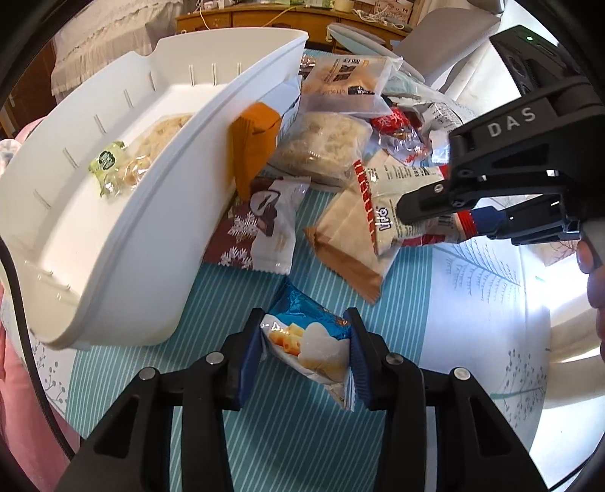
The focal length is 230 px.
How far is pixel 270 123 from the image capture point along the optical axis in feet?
0.398

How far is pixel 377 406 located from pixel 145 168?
7.55 inches

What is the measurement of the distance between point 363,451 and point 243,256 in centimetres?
14.1

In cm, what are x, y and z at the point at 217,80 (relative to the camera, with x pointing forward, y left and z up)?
(23.0, 11.2, 23.6)

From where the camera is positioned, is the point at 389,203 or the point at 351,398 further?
the point at 389,203

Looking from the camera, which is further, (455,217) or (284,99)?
(284,99)

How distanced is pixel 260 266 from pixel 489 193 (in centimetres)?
12.7

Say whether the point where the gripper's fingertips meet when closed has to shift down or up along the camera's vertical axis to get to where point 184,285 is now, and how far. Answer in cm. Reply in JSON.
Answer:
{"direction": "up", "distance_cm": 1.9}

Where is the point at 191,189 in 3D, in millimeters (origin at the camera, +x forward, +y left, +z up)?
(92, 49, 30)

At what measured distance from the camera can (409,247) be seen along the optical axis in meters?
0.163

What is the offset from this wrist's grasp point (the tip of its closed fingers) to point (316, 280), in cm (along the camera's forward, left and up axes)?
(1.4, -1.0, 2.0)

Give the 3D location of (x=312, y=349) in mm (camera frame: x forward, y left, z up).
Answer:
(101, -5, -42)

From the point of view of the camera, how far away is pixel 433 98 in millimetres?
218

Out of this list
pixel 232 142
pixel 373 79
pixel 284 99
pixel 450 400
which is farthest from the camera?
pixel 373 79

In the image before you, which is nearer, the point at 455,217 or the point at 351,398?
the point at 351,398

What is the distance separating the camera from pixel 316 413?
11.1 cm

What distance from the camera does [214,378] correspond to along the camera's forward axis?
0.067 metres

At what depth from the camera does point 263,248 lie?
130 mm

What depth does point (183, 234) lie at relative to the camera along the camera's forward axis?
99 mm

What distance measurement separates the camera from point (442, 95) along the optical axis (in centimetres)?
33.2

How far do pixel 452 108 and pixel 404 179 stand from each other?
1.203 ft

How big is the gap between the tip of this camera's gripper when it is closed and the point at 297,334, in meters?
0.026

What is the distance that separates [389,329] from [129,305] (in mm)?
141

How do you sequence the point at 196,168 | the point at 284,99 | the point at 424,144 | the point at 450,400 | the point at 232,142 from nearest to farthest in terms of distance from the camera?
the point at 450,400
the point at 196,168
the point at 232,142
the point at 284,99
the point at 424,144

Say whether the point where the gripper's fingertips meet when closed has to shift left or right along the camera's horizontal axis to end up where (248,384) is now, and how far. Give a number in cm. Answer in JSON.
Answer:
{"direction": "left", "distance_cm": 1.9}

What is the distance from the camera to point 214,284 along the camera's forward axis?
0.136 m
